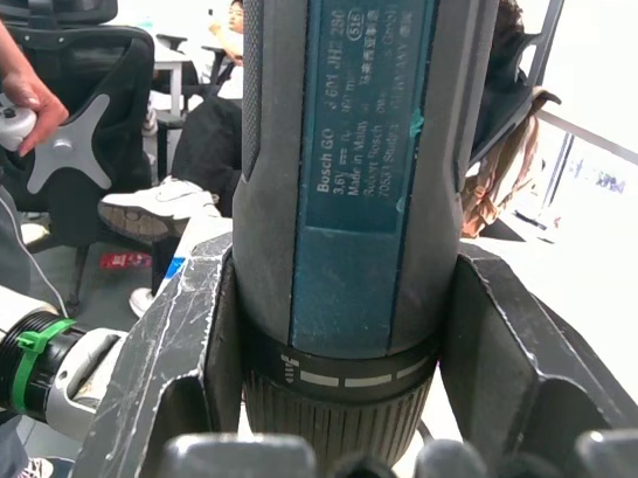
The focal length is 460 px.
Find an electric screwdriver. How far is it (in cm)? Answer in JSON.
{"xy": [370, 13], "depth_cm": 5.6}
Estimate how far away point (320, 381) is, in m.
0.072
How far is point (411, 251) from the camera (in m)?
0.065
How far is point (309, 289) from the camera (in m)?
0.067
